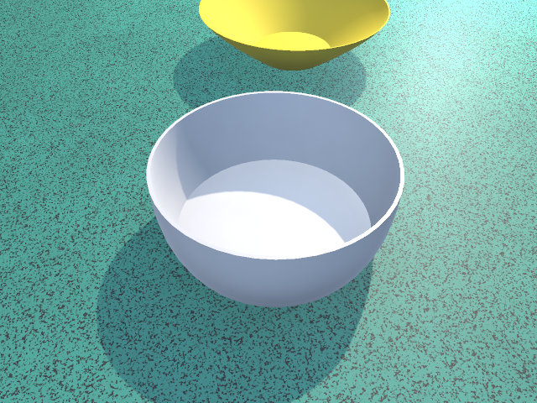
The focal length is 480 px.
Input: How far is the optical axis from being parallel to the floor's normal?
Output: approx. 45 degrees
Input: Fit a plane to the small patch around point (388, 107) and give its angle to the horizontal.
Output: approx. 0 degrees
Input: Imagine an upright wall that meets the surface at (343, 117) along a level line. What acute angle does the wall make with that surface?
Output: approx. 1 degree
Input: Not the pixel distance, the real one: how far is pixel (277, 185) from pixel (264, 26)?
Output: approx. 23.2 cm
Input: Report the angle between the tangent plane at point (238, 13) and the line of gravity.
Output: approx. 49 degrees
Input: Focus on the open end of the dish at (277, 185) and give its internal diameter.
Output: approx. 14.0 cm
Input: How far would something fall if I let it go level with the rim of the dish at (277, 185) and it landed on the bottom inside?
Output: approx. 5.1 cm
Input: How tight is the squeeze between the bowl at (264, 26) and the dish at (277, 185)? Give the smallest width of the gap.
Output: approx. 7.1 cm
